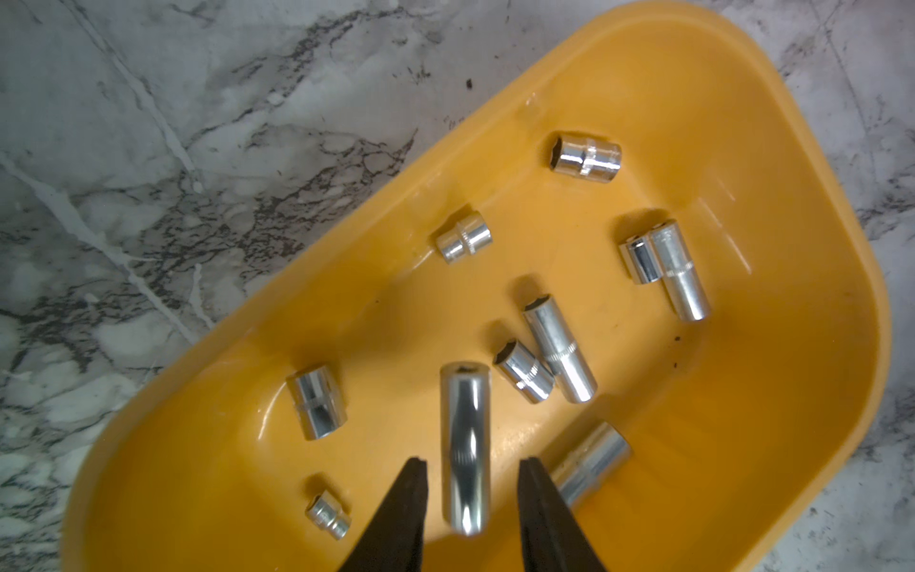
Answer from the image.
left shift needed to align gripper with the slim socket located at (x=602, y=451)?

No.

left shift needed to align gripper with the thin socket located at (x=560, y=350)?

No.

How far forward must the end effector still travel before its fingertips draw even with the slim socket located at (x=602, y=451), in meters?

About 0.039 m.

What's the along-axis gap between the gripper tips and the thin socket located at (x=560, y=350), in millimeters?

About 53 mm.

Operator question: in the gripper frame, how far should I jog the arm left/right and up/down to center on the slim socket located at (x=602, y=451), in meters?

Right 0.063 m; down 0.041 m.

